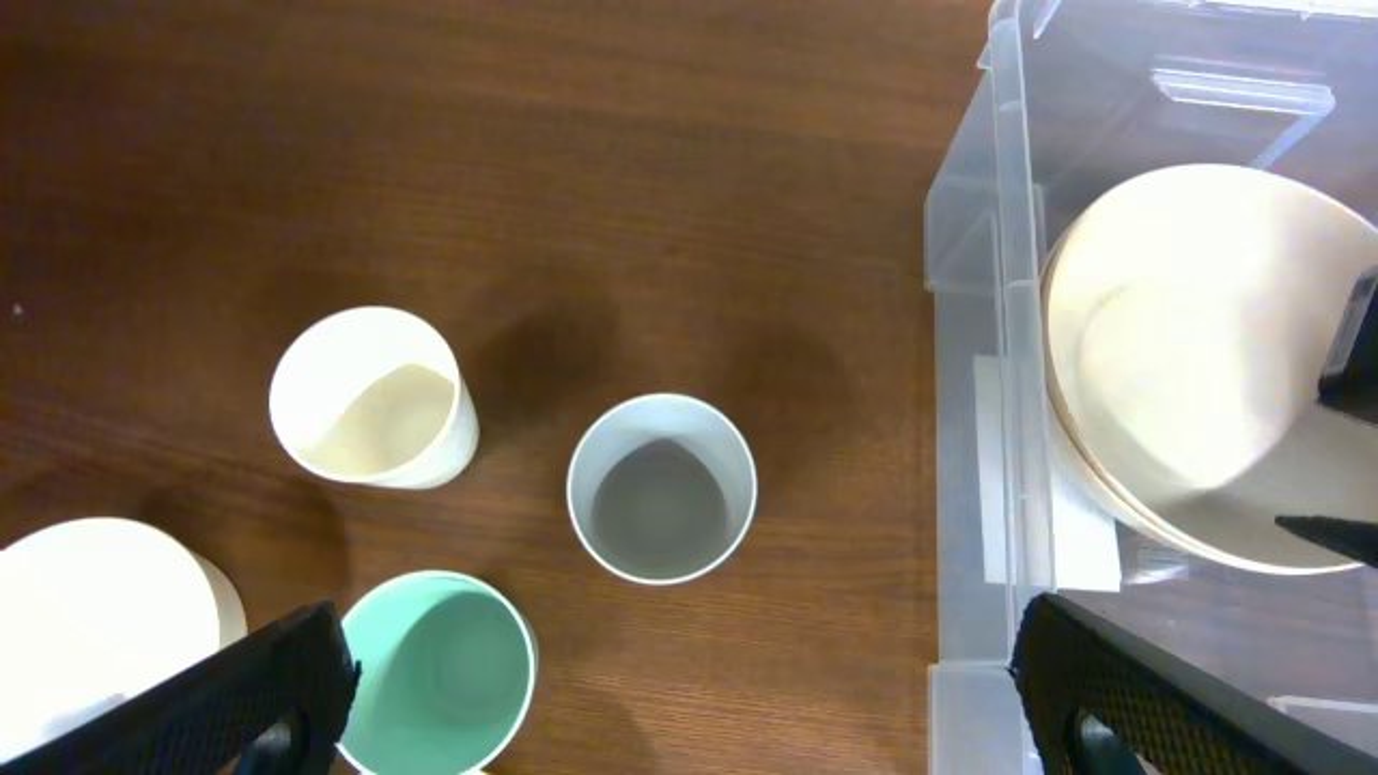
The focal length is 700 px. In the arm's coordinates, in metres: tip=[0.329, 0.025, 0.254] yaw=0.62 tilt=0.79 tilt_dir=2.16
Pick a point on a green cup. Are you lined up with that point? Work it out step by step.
Green cup: at (438, 633)
Going straight down, the gripper lands at: (669, 630)
Error right in the image: about -0.111 m
Error up in the image: about -0.003 m
Image right, in the arm's axes = (cos(yaw), sin(yaw)) = (cos(0.62), sin(0.62)) = (0.814, 0.581)
Image up, in the arm's axes = (-sin(yaw), cos(yaw)) = (-0.581, 0.814)
Move = error right * image right + error up * image up = -0.111 * (0.814, 0.581) + (-0.003) * (-0.581, 0.814) = (-0.089, -0.067) m
Target = tip + move = (0.329, 0.025) + (-0.089, -0.067) = (0.240, -0.042) m
Distance to move = sqrt((-0.089)^2 + (-0.067)^2) = 0.111 m
Lined up (within 0.02 m)? 0.111 >= 0.02, so no
